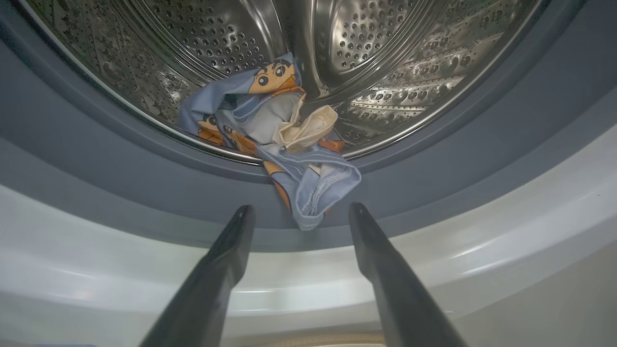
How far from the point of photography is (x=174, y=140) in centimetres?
16.6

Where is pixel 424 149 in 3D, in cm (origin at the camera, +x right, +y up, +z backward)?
(8.5, 1.5, -17.2)

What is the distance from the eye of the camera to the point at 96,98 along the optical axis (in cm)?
12.9

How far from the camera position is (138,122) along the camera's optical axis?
15.1 cm

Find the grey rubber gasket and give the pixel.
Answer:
[121, 159]

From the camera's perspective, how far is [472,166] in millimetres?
149

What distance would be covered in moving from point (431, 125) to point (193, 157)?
6.95 inches

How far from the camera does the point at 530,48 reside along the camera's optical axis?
128mm

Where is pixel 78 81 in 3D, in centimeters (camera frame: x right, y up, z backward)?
(-12.6, 4.8, -12.2)

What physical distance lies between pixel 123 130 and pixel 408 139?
0.20 meters

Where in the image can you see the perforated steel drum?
(217, 38)

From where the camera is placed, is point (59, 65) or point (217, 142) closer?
point (59, 65)

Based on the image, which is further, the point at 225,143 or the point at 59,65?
the point at 225,143

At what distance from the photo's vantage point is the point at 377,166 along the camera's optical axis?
182 mm

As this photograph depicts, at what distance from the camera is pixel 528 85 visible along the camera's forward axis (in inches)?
5.18

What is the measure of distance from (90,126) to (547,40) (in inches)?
10.12

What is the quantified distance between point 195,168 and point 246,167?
36 millimetres

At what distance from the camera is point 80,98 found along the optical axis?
0.397 ft
